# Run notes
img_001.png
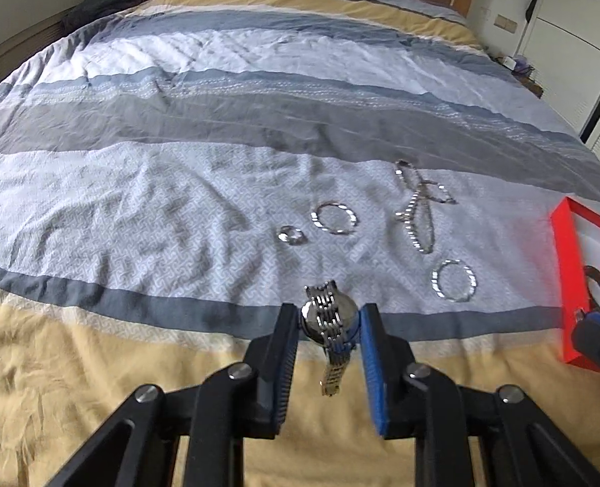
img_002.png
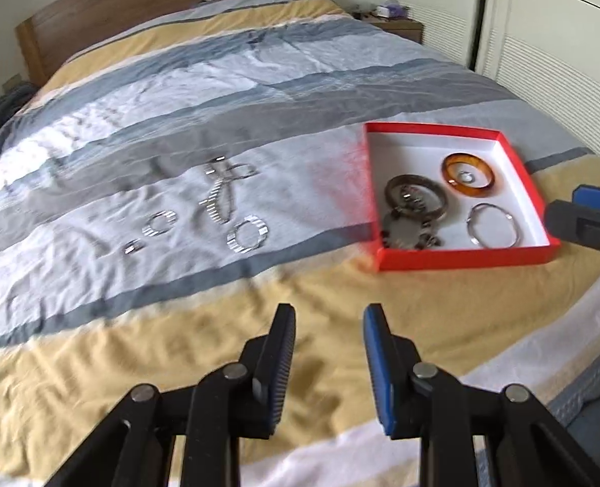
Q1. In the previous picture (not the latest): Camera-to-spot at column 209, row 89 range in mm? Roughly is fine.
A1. 416 mm

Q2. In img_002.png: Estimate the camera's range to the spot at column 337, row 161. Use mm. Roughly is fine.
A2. 390 mm

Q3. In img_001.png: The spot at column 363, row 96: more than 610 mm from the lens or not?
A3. nope

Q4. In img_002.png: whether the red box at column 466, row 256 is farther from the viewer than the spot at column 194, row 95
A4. nope

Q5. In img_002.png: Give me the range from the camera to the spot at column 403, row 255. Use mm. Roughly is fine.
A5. 265 mm

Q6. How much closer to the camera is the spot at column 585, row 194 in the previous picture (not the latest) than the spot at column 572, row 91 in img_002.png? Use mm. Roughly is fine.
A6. 390 mm

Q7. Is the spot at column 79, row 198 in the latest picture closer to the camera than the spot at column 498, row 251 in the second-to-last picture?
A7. nope

